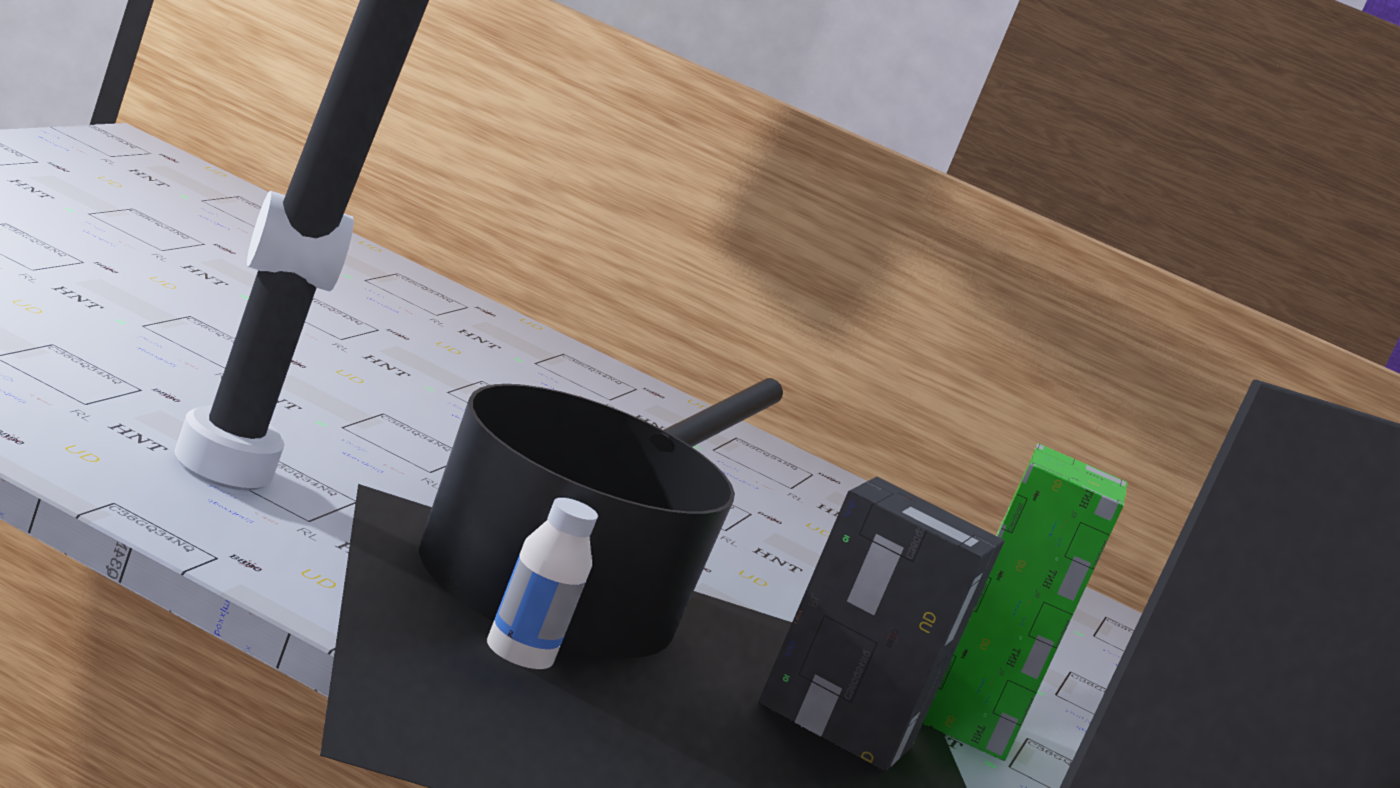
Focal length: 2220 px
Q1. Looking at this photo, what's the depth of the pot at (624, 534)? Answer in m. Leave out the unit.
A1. 1.48

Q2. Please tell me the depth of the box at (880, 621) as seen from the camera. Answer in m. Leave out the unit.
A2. 1.50

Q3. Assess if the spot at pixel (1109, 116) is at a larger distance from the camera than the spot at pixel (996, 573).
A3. Yes.

